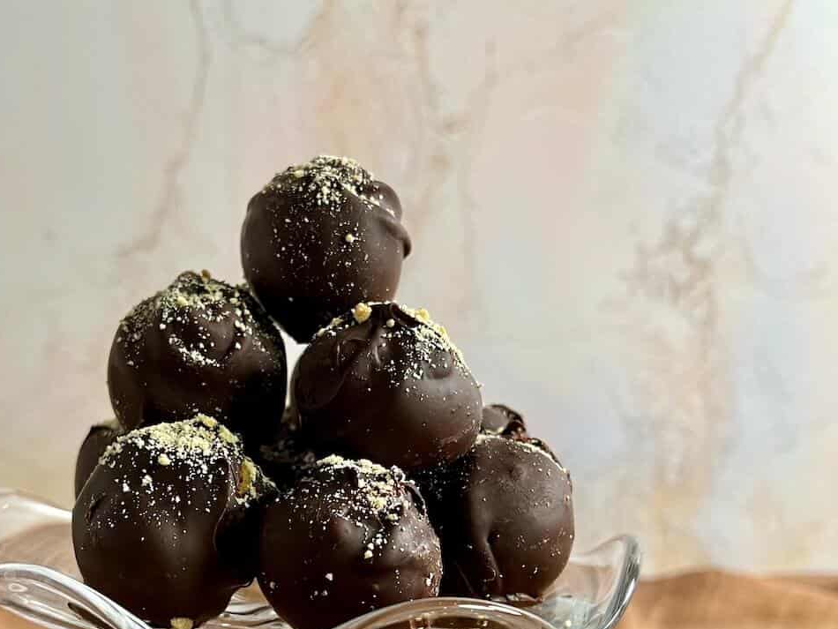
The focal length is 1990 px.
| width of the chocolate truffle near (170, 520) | 4.7 cm. |
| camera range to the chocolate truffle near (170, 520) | 44.1 cm. |
